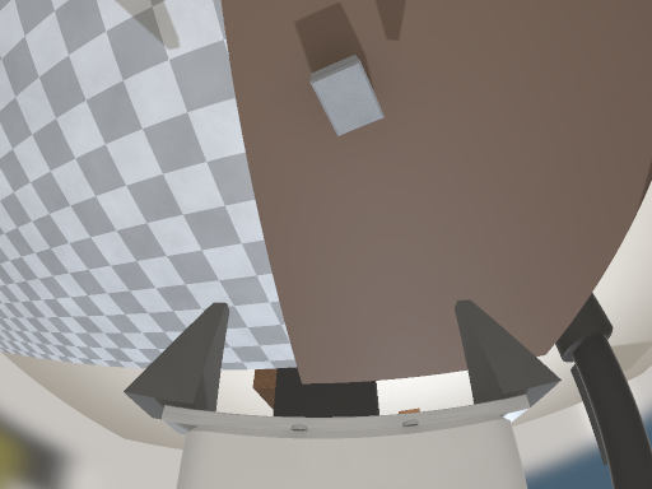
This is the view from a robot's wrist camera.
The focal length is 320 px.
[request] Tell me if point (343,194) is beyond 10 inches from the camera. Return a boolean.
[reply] false
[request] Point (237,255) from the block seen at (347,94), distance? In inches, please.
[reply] I'd say 5.8 inches.
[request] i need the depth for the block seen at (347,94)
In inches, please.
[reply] The depth is 5.4 inches.
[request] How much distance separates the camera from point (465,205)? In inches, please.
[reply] Point (465,205) sits about 8.1 inches away.
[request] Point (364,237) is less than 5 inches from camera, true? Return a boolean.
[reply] false
